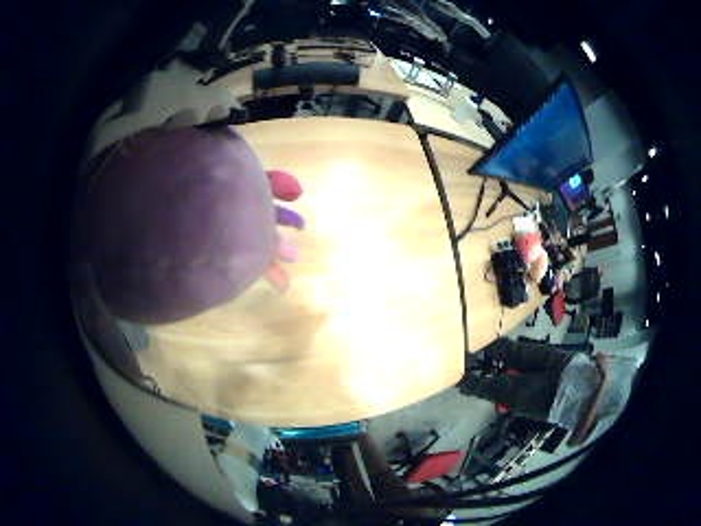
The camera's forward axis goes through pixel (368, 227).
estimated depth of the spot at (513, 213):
0.562 meters.
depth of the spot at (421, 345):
0.306 meters.
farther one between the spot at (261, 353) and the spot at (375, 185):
The spot at (375, 185).
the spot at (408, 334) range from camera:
0.306 meters.
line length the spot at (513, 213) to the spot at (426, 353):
0.692 meters.
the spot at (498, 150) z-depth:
0.276 meters.
